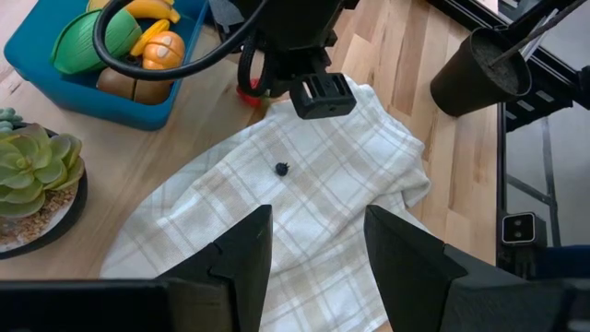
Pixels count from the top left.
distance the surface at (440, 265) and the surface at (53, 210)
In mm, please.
~251 millimeters
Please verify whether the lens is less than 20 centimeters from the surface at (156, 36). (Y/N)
N
